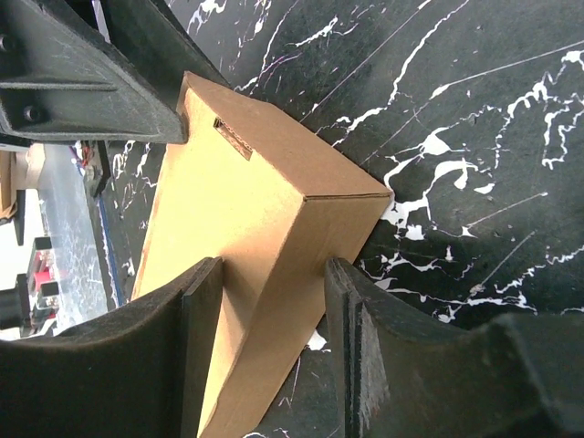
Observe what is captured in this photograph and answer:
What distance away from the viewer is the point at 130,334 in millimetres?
70

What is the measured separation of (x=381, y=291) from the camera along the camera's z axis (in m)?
0.101

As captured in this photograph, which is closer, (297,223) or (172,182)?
(297,223)

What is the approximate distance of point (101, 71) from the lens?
15.2 centimetres

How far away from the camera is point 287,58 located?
188 millimetres

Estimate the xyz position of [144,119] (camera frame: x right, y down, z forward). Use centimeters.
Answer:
(-6.7, -4.7, 16.1)

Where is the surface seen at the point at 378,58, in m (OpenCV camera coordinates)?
(0.035, -0.068, 0.148)

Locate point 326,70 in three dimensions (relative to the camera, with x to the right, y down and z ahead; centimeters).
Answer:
(1.6, -7.2, 16.9)

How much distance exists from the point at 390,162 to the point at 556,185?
5.8cm

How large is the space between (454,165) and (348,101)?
0.190 ft

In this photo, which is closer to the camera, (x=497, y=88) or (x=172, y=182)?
(x=497, y=88)

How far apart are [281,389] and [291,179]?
0.475ft

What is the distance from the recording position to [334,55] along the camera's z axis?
0.165 metres

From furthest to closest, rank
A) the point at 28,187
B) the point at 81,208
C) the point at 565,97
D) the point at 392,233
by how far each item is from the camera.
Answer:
the point at 28,187 > the point at 81,208 > the point at 392,233 > the point at 565,97

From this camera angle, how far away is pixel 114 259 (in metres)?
0.441

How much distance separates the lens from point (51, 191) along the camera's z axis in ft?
2.431

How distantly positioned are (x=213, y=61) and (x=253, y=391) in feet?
0.676

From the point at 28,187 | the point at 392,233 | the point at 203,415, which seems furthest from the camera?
the point at 28,187

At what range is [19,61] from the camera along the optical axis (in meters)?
0.154

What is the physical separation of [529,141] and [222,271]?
11.6 cm

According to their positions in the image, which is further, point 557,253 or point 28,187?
point 28,187

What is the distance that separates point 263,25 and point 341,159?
102 mm

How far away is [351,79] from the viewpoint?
0.520 ft
